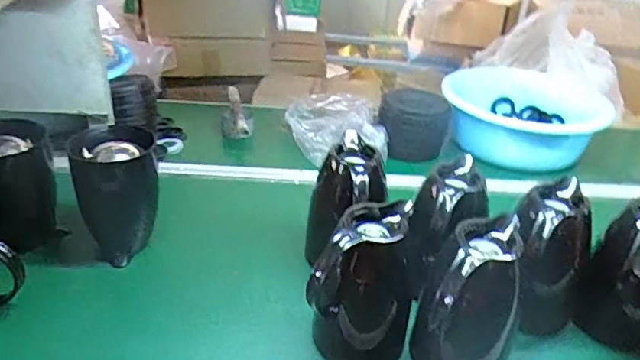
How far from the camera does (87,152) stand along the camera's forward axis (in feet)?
2.573

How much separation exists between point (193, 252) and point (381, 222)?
432mm

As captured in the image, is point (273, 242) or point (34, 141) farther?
point (273, 242)

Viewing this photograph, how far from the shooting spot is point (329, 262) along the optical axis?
628 mm

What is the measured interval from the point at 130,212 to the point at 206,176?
250 millimetres

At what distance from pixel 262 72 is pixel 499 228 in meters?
1.302

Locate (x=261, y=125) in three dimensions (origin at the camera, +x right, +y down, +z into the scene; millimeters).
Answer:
(-136, -126, 1240)

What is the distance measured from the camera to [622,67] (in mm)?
2269

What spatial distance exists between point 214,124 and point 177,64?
0.554 meters

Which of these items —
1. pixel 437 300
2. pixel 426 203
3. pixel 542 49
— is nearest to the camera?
pixel 437 300

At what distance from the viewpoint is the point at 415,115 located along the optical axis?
48.23 inches

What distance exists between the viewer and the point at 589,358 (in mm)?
763

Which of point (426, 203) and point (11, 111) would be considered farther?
point (11, 111)

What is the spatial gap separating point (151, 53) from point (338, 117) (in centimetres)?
77.0

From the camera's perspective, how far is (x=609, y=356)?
0.766 meters

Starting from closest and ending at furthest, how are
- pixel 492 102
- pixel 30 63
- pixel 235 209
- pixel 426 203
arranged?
pixel 426 203 < pixel 30 63 < pixel 235 209 < pixel 492 102

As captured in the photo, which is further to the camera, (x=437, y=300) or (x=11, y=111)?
(x=11, y=111)

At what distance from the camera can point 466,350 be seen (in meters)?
0.698

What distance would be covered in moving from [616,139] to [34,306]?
1.191 m

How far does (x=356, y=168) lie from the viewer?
77.9 cm

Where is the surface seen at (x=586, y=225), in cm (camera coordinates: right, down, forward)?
(36.6, 6.3, 74.9)

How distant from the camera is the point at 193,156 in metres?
1.219

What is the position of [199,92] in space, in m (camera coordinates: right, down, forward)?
(-0.429, -0.312, 1.898)
